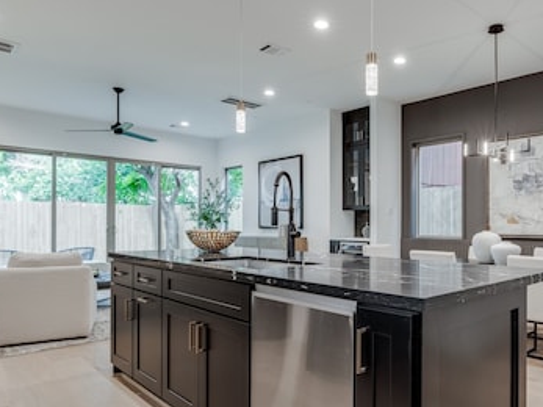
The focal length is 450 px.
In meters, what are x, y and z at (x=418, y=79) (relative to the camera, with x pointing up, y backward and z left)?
(1.48, -5.23, -1.77)

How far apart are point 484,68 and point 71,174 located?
6.58 metres

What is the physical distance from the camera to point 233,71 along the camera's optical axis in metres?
5.29

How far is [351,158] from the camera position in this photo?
672 cm

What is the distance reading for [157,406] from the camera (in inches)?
107

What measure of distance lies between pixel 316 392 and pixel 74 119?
7.59m

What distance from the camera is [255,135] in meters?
8.41

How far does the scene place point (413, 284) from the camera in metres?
1.45

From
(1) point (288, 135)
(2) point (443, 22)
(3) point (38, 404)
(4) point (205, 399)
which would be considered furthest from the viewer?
(1) point (288, 135)

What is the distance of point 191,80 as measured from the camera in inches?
225

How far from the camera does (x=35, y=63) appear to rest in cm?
539

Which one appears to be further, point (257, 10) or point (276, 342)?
point (257, 10)

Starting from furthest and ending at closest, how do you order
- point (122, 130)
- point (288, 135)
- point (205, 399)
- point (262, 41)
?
point (288, 135), point (122, 130), point (262, 41), point (205, 399)

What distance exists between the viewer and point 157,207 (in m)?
8.86

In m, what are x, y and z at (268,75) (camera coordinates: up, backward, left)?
(1.47, -5.41, 0.00)

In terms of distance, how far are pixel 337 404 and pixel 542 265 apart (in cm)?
212

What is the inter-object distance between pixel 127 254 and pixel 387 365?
2.22 meters

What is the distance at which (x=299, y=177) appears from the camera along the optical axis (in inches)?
286

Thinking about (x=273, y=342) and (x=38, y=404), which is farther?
(x=38, y=404)

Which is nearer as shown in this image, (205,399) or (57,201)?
(205,399)

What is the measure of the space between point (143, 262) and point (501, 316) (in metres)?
2.10

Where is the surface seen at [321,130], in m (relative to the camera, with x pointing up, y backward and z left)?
(1.10, -6.90, -0.80)

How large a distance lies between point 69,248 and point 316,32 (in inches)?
229
